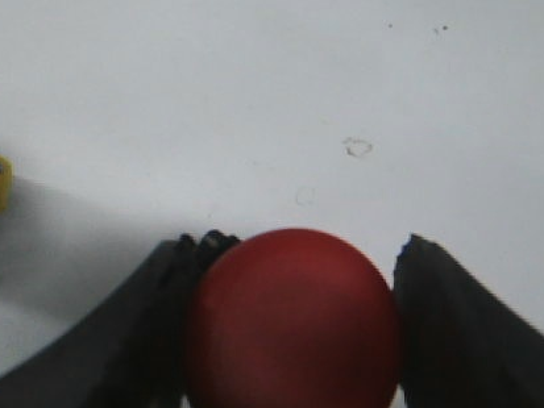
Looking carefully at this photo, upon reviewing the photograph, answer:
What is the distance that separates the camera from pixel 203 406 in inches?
4.30

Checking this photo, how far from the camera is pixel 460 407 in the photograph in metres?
0.091

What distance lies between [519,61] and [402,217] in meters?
0.073

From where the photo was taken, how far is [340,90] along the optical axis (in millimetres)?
199

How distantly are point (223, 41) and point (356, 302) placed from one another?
0.107 meters

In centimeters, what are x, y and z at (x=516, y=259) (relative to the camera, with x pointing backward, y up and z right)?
(-20.8, -1.8, 7.9)

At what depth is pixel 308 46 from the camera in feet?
0.649

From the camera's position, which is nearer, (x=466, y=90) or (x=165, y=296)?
(x=165, y=296)

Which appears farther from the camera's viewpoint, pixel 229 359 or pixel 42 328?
pixel 42 328

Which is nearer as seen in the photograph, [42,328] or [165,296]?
[165,296]

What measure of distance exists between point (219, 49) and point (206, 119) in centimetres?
2.2

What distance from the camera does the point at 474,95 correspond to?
0.694ft

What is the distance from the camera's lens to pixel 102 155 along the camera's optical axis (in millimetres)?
178

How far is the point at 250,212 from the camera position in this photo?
186mm

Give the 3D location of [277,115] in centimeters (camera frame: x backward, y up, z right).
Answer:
(-19.2, 2.7, 0.2)

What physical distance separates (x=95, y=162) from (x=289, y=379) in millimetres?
95

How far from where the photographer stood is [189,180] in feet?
0.600

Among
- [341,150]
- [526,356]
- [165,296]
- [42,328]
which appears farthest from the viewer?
[341,150]

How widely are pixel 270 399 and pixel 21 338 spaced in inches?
3.44

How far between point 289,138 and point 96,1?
68 mm

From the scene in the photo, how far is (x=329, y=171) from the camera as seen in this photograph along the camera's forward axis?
19.4cm

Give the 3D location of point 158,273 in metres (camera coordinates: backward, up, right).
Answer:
(-0.107, -0.011, -0.018)

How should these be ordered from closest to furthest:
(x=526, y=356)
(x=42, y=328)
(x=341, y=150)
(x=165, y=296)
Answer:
(x=526, y=356) < (x=165, y=296) < (x=42, y=328) < (x=341, y=150)
